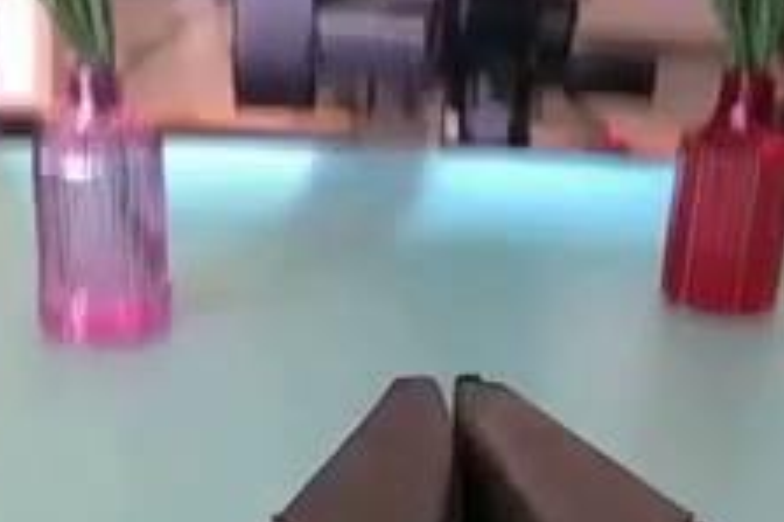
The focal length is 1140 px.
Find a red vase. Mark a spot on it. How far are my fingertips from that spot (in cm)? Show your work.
Where the fingertips would meet: at (455, 426), depth ≈ 11.0 cm
Red vase: at (729, 215), depth ≈ 55.9 cm
Ahead = object depth - fingertip depth = 55.9 - 11.0 = 44.9 cm
Right of the fingertips ≈ 17.7 cm
Down from the fingertips ≈ -2.5 cm
Total distance = √(ahead² + right² + down²) = √(44.9² + 17.7² + (-2.5)²) = 48.3 cm
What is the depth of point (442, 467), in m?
0.08
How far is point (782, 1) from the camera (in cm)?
53.1
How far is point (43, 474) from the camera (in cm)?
43.0
